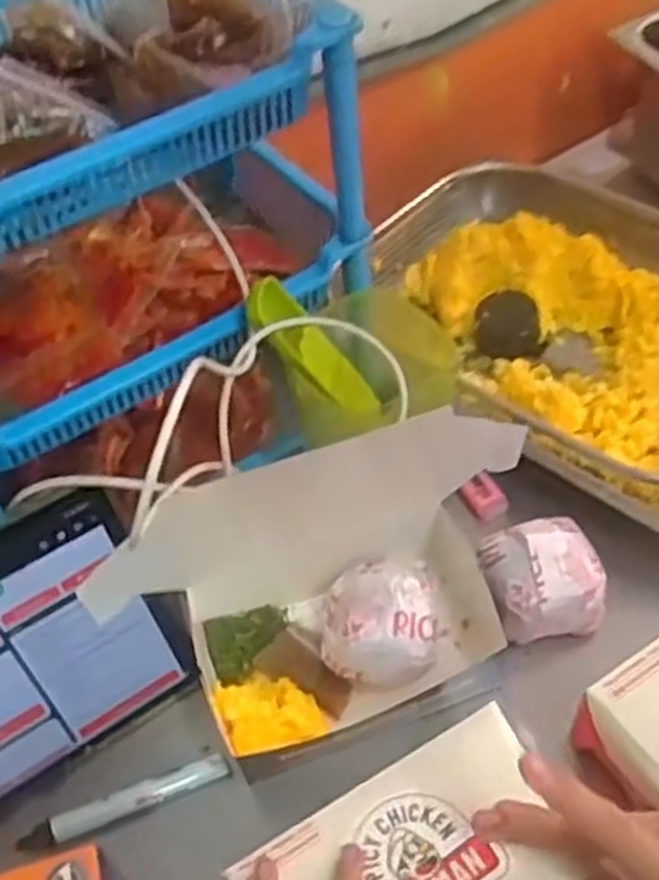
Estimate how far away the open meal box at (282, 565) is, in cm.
56.2
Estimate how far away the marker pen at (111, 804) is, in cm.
53.9
